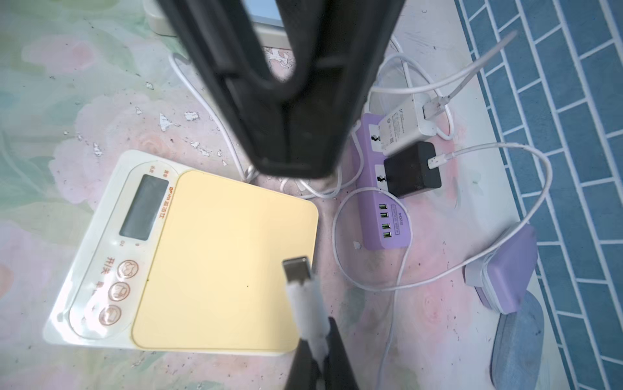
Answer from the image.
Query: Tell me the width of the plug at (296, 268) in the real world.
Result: roughly 1.2 cm
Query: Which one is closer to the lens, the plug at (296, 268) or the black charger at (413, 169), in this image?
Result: the plug
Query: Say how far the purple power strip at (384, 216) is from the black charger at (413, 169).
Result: roughly 6.1 cm
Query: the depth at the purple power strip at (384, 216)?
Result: roughly 26.6 cm
